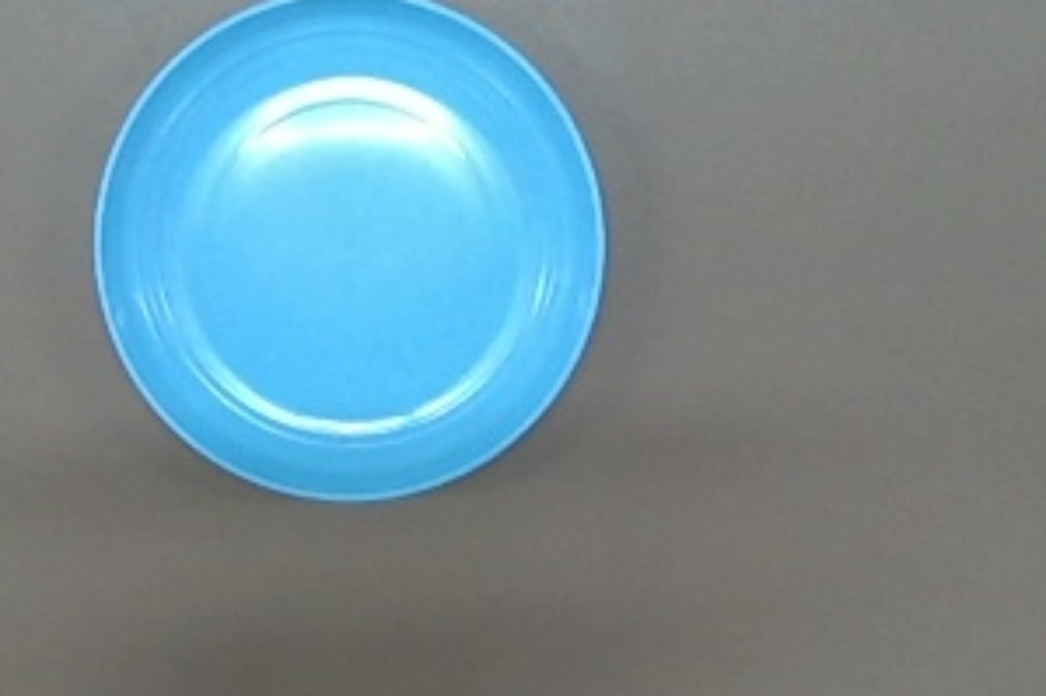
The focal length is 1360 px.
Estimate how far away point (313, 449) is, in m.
0.550
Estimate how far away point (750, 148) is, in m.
0.537
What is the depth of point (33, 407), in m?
0.561
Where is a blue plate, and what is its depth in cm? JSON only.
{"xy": [351, 246], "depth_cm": 53.8}
